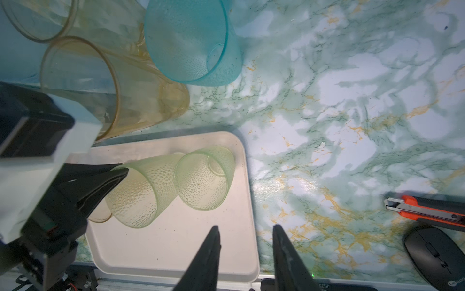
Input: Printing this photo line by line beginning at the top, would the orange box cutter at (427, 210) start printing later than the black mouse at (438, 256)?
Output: No
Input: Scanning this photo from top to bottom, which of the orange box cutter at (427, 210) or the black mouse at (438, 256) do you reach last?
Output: The black mouse
